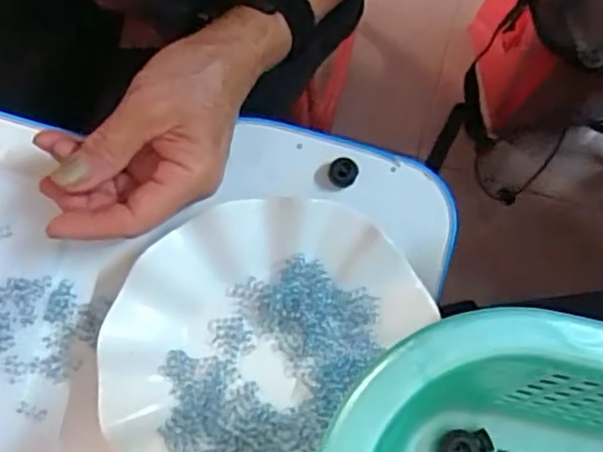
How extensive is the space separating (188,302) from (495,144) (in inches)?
30.60

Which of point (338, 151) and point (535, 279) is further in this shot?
point (535, 279)

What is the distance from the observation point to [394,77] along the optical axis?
116.3 cm

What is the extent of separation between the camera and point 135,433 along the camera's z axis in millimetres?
366

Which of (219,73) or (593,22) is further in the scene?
(593,22)

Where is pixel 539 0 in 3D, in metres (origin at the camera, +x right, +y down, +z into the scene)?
(0.280, -0.266, 0.800)

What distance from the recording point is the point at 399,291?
14.97 inches

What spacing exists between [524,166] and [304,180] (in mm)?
692

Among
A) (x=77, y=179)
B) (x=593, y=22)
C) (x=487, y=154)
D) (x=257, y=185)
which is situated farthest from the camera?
(x=487, y=154)

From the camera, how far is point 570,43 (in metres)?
0.773

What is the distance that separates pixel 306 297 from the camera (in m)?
0.389

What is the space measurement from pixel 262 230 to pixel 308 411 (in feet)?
0.344

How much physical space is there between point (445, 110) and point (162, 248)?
2.728ft

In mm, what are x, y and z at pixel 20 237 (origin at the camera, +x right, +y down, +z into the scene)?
(-163, 7, 398)

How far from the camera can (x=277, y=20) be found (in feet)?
1.286

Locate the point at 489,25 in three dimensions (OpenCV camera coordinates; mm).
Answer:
(289, -308, 1041)

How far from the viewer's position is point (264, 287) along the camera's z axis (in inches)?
15.38

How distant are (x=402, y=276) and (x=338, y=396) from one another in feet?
0.249

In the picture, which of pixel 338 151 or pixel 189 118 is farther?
pixel 338 151

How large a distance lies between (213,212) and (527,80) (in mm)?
782

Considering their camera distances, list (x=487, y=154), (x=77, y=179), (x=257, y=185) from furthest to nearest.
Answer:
(x=487, y=154) → (x=257, y=185) → (x=77, y=179)

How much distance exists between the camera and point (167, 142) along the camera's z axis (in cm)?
36.3

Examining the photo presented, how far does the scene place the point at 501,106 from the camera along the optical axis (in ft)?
3.444
